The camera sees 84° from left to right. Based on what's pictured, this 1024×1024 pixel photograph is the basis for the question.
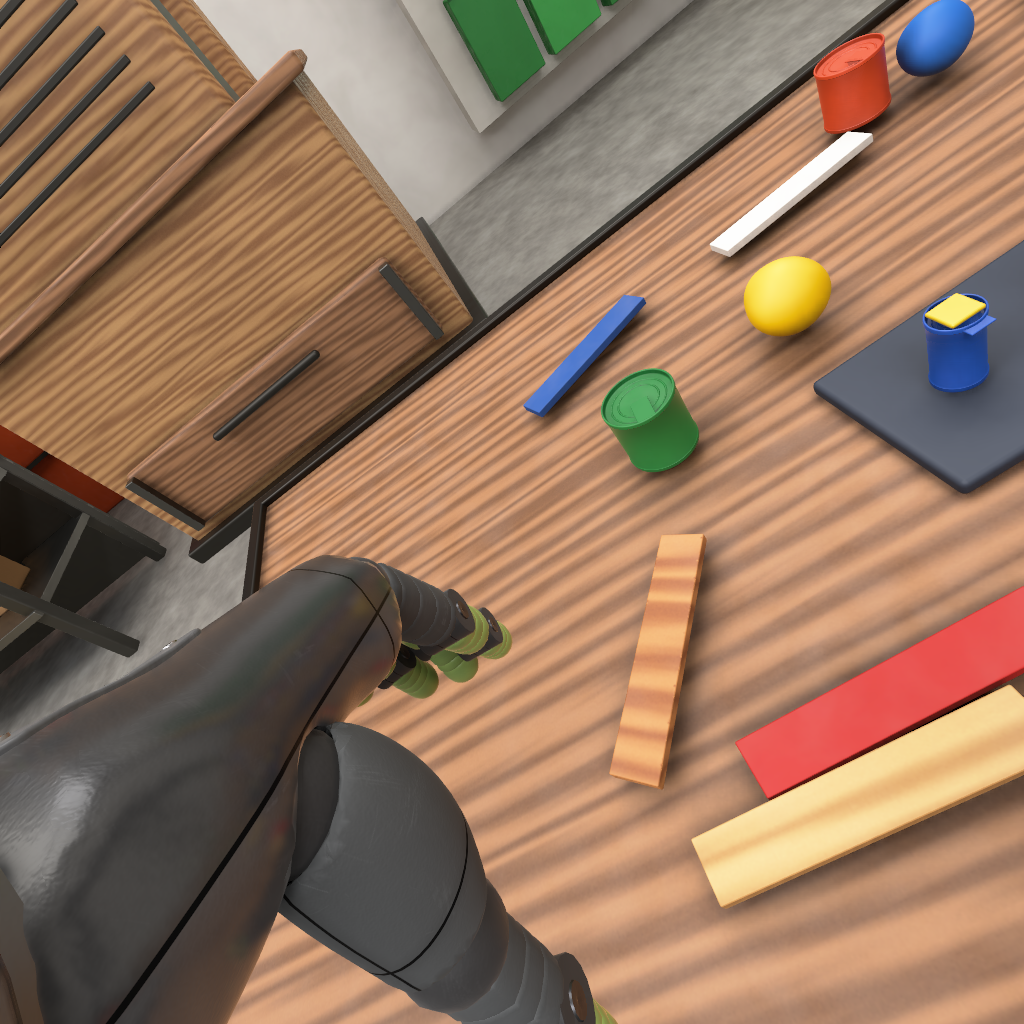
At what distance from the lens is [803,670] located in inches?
12.50

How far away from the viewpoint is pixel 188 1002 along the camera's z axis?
0.200 ft

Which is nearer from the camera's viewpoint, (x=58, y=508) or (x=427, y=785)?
(x=427, y=785)

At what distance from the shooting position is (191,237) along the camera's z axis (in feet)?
4.480

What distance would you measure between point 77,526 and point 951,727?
3628 millimetres

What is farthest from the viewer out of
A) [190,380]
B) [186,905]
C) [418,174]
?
[418,174]

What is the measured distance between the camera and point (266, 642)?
0.317 feet

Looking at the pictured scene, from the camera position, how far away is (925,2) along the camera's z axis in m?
0.633

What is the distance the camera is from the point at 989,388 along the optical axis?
0.337m

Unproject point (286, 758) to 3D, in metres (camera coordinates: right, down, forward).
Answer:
(-0.032, 0.035, 0.082)

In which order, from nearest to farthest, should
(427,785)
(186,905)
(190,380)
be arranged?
(186,905)
(427,785)
(190,380)

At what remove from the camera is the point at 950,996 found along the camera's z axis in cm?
22.3

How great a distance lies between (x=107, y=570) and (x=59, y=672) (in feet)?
1.972

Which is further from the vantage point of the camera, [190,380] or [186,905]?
[190,380]

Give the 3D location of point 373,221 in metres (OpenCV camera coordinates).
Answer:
(-0.351, -0.736, 1.447)

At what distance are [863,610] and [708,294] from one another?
1.161ft

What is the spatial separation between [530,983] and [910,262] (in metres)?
0.528

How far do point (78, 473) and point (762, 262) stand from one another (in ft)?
16.835

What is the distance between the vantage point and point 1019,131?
452 millimetres

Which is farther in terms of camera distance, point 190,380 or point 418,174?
point 418,174

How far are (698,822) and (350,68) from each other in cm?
444.9

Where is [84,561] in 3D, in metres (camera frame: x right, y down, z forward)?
(-2.455, 0.284, 3.277)

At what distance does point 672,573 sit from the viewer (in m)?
0.375
